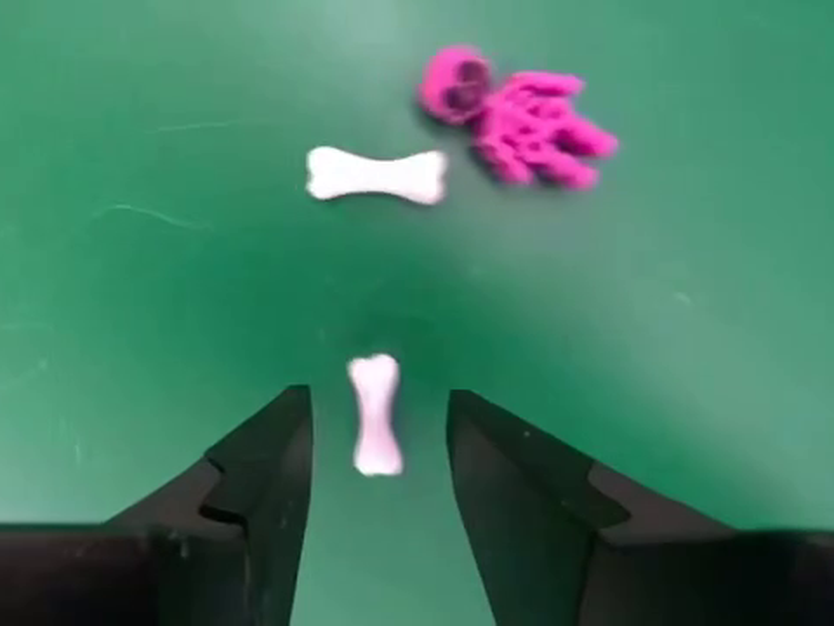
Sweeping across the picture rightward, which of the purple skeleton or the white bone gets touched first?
the white bone
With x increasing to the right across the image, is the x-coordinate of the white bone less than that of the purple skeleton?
yes
